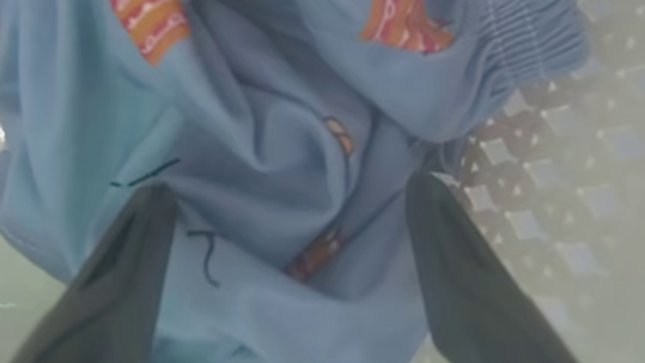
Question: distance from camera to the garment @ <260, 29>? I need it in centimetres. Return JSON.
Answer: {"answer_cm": 9.6}

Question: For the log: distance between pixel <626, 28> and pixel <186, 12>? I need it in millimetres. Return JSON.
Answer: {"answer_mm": 83}

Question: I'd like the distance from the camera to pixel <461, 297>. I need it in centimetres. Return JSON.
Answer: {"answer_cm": 8.2}

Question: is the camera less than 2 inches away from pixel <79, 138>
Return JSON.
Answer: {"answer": false}

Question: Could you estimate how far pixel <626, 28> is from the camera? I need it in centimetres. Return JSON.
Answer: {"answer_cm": 11.0}

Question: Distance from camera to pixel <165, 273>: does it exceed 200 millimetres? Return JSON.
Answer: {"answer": false}

